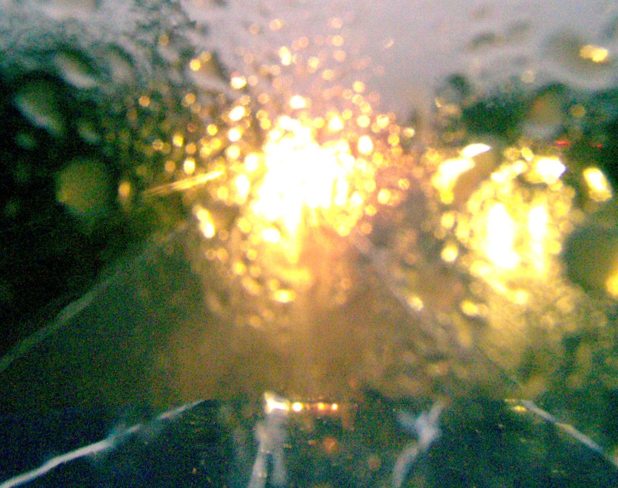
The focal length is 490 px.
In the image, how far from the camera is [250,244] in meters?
8.74

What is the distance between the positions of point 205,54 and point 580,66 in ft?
231

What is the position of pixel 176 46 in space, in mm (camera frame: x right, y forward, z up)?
(-13489, 45204, 19588)

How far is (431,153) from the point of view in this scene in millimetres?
36638

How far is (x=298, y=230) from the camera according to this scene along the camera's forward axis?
33.9 feet

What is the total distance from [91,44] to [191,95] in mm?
33480

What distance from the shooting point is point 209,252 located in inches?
327

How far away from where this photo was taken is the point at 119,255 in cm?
821

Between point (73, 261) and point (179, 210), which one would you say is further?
point (179, 210)

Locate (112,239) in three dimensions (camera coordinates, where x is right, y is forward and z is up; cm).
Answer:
(-382, 920, 9)

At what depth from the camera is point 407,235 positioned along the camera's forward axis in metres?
9.56

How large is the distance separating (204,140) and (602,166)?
1592 inches

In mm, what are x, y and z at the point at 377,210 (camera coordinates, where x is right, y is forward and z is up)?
(1704, 12920, 890)

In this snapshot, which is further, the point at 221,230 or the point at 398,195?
the point at 398,195

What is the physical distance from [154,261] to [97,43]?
23794mm

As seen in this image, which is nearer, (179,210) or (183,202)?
(179,210)

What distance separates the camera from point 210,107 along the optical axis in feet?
191

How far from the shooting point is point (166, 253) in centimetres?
821

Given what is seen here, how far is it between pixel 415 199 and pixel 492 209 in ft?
10.7

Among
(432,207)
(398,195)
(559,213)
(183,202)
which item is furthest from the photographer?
(398,195)

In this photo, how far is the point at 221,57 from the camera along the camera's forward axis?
6685cm

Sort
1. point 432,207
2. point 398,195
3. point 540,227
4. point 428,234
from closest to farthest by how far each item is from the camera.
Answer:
1. point 428,234
2. point 540,227
3. point 432,207
4. point 398,195

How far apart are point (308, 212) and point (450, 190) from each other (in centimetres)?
746
